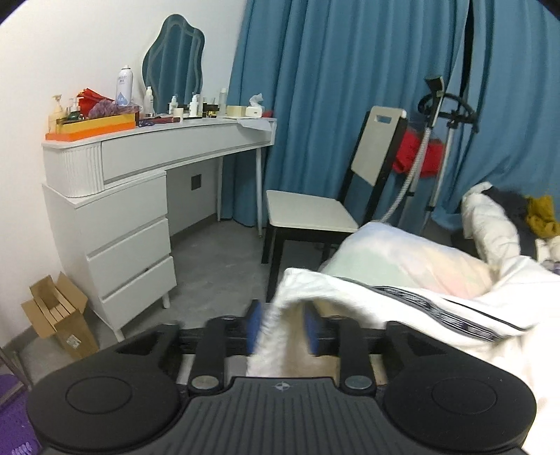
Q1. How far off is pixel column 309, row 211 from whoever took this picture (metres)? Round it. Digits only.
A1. 1.21

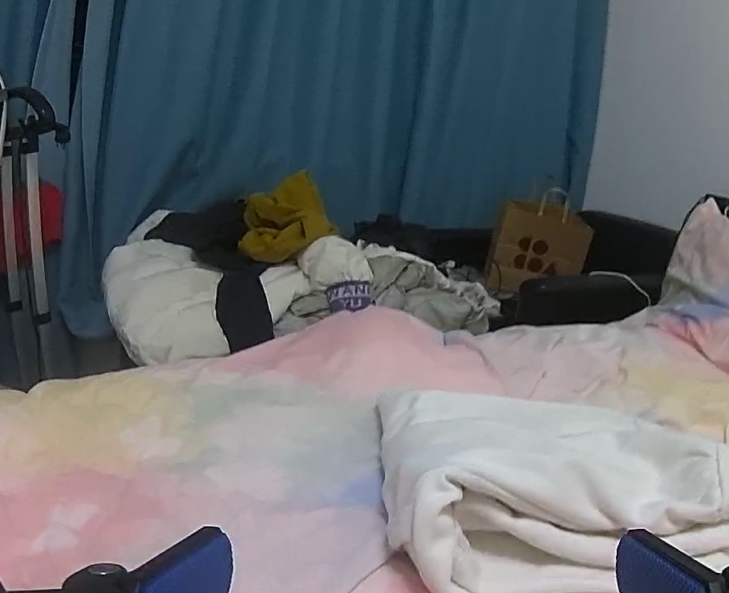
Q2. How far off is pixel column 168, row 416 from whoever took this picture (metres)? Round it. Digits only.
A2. 0.68

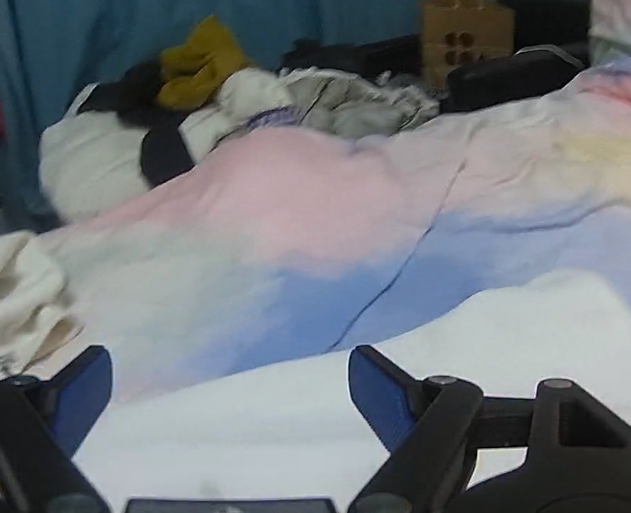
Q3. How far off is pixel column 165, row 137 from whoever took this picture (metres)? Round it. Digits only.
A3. 1.07

